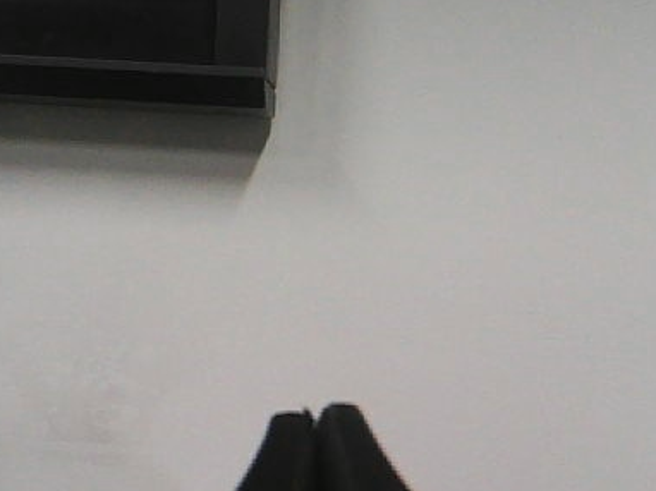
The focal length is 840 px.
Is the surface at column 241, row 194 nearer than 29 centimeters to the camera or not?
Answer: No.
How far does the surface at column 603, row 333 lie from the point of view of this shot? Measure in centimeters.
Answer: 60.7 centimeters.
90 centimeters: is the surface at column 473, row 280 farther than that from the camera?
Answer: No.
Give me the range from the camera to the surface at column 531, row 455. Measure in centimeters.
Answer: 61.6 centimeters.
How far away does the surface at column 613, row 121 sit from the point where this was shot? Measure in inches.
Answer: 23.4 inches.
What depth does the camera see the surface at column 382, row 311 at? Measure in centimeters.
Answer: 61.8 centimeters.
